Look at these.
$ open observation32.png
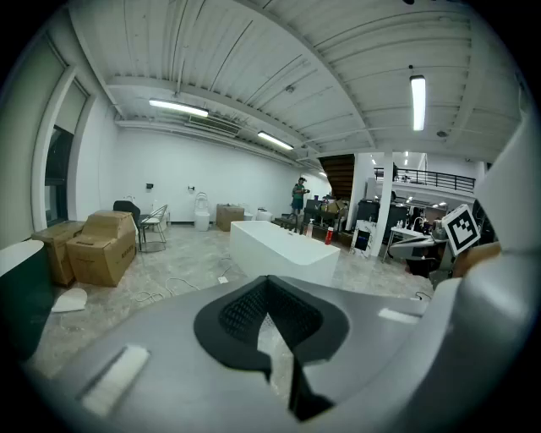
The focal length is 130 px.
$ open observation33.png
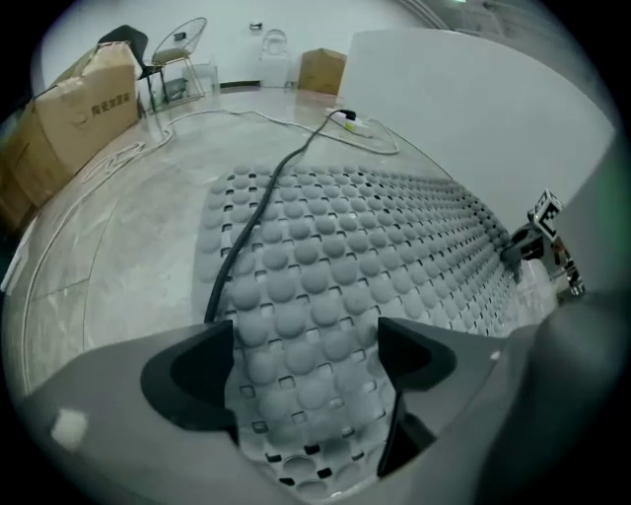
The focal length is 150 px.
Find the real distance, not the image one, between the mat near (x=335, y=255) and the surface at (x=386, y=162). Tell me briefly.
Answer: Best guess: 1.0 feet.
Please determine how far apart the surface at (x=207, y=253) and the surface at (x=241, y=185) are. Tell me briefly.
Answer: Roughly 0.3 feet.
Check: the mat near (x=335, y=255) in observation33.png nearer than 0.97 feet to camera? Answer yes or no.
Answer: Yes.
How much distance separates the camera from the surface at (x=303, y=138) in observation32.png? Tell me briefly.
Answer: Maybe 10.4 feet.
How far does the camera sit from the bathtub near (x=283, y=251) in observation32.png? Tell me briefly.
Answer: The camera is 3.7 feet from the bathtub near (x=283, y=251) in observation32.png.
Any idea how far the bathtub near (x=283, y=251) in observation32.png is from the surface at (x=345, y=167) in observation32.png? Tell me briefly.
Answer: Roughly 14.7 feet.
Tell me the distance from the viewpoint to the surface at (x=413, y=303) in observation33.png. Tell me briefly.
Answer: Looks like 0.4 feet.
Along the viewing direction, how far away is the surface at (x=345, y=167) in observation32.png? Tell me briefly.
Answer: I'd estimate 13.3 feet.
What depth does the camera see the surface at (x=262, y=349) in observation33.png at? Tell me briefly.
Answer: Estimated at 0.3 feet.
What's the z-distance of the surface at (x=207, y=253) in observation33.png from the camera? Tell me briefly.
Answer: Roughly 0.4 feet.
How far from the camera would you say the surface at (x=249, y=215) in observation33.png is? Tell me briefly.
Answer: The depth is 0.5 feet.
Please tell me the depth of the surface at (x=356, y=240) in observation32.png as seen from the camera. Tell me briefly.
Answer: Estimated at 8.4 feet.
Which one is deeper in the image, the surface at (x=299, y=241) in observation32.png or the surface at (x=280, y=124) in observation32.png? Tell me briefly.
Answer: That's the surface at (x=280, y=124) in observation32.png.
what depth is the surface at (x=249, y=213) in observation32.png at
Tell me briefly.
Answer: That's 13.3 feet.
